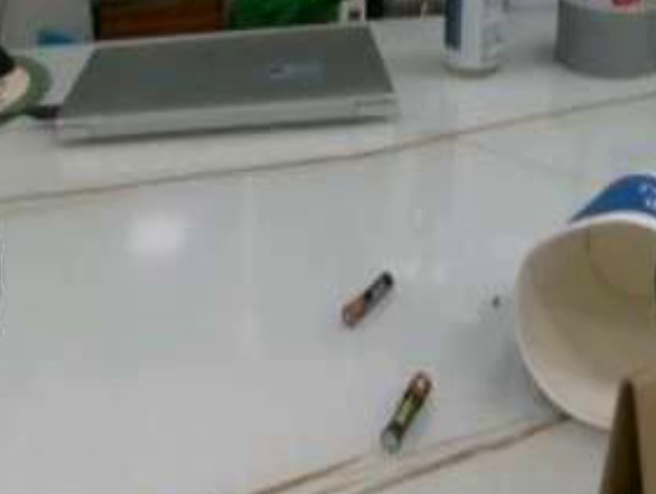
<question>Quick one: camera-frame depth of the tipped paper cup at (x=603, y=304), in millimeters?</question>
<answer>It's 386 millimeters away.</answer>
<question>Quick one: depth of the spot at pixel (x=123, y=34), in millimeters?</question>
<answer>It's 2116 millimeters away.</answer>
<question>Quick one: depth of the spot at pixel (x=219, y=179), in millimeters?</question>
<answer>It's 599 millimeters away.</answer>
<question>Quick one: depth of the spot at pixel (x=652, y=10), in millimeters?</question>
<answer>It's 718 millimeters away.</answer>
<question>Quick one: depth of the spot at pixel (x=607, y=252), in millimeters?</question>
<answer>It's 374 millimeters away.</answer>
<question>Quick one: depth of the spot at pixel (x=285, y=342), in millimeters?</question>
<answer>It's 443 millimeters away.</answer>
